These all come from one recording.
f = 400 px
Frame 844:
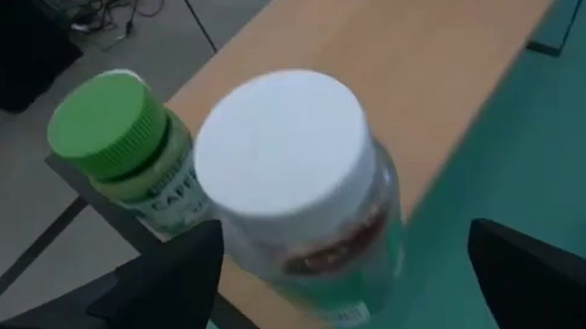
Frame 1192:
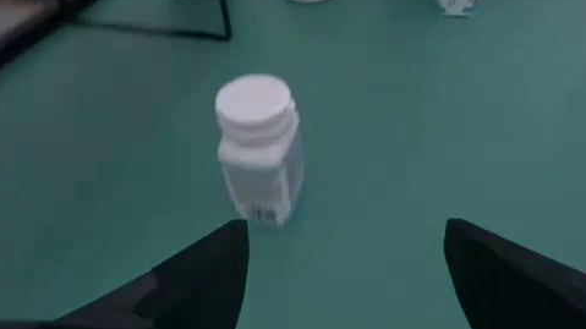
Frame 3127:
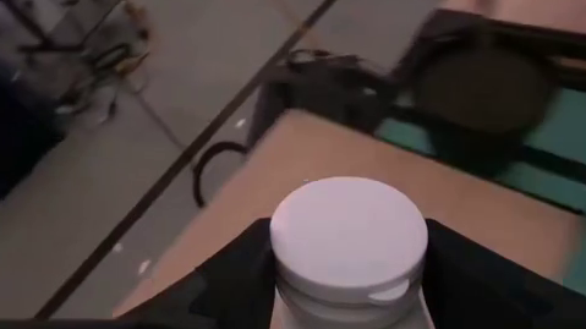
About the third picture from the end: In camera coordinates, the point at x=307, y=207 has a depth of 10 centimeters.
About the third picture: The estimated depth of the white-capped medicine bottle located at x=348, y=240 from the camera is 9 centimeters.
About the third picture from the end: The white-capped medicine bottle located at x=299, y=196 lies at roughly 10 centimeters from the camera.
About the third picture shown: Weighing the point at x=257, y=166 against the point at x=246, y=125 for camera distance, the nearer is the point at x=257, y=166.
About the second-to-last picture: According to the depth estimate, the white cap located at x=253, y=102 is 20 centimeters from the camera.
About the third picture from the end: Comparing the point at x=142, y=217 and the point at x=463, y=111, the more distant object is the point at x=463, y=111.
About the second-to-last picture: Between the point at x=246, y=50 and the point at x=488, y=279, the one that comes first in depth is the point at x=488, y=279.
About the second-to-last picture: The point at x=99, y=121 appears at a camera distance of 34 centimeters.
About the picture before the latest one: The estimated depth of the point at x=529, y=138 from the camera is 28 centimeters.
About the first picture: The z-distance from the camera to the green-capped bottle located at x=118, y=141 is 15 centimeters.
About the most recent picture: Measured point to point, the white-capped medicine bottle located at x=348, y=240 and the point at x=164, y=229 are 159 centimeters apart.
